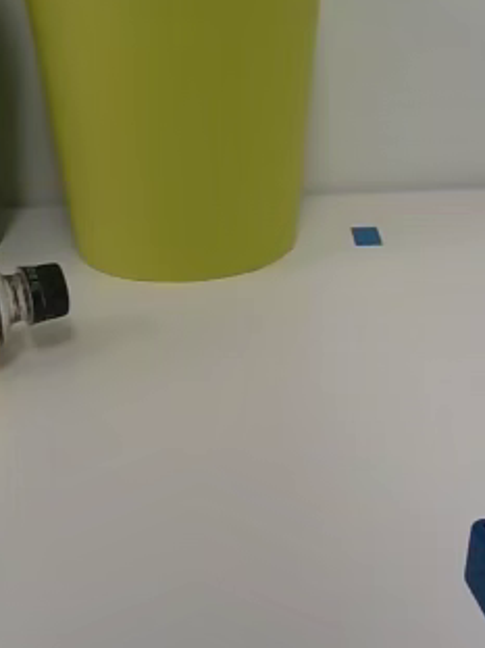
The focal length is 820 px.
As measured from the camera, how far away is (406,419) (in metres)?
0.379

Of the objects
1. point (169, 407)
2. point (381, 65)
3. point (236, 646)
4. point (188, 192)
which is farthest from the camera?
point (381, 65)

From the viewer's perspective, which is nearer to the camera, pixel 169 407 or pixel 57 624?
pixel 57 624

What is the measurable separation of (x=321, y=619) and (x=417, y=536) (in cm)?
5.6

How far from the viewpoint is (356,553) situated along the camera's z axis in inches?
11.75

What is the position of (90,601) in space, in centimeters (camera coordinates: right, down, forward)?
(-5.2, 9.5, 27.6)

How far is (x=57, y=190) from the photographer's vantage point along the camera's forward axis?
0.682 metres

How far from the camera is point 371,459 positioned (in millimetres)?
350

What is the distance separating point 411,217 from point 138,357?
287mm

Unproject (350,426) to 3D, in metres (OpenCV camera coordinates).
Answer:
(0.048, 0.046, 0.374)

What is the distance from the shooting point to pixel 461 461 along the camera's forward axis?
34.9 centimetres

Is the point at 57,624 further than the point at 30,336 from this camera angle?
No

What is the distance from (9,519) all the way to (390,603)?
14.6 cm

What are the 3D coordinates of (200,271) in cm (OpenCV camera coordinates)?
(-2.7, -3.3, 52.4)

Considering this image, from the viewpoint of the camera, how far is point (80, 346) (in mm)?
447

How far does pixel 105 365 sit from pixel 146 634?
7.32 inches

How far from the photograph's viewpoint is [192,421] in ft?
1.239

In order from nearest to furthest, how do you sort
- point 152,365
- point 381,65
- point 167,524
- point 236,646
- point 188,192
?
point 236,646
point 167,524
point 152,365
point 188,192
point 381,65

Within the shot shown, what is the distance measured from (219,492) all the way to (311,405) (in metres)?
0.079

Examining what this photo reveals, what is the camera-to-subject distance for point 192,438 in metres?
0.365

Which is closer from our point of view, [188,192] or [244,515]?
[244,515]

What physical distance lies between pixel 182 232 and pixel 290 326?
0.096 m

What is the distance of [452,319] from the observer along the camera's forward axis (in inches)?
18.52
